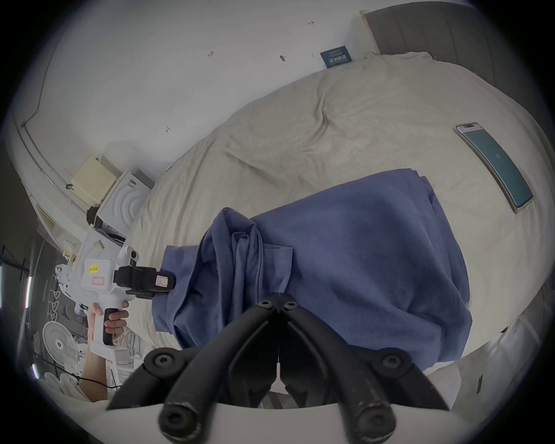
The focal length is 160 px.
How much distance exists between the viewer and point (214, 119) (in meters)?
0.967

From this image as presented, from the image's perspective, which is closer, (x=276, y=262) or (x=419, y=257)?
(x=419, y=257)

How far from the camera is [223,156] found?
0.448 m

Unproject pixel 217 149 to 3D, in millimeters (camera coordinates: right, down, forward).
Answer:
(-220, -266, 537)

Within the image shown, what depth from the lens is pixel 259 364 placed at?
63 millimetres

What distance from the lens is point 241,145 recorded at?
41.5 centimetres

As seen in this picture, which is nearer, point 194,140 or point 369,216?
point 369,216

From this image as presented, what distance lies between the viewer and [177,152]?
3.803 feet

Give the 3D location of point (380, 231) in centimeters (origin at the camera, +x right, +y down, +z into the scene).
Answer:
(9.7, 0.8, 13.6)

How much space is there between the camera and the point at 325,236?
15.9 cm

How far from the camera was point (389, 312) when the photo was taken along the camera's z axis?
102 mm

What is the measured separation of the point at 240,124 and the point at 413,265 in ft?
2.352

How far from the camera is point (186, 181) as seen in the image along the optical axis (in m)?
0.527

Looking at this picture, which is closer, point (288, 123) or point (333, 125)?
point (333, 125)

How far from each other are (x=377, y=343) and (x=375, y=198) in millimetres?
131

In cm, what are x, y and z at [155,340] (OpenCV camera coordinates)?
(-26.4, 25.4, 22.6)

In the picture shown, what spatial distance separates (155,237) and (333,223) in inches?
21.29

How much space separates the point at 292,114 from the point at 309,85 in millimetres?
322

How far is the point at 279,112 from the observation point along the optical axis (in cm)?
44.4

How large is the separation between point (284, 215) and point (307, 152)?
5.28 inches

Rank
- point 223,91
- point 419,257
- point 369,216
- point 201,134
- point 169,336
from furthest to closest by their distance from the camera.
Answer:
1. point 201,134
2. point 223,91
3. point 169,336
4. point 369,216
5. point 419,257

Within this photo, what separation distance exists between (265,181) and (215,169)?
234 millimetres

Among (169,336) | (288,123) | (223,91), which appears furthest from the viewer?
(223,91)
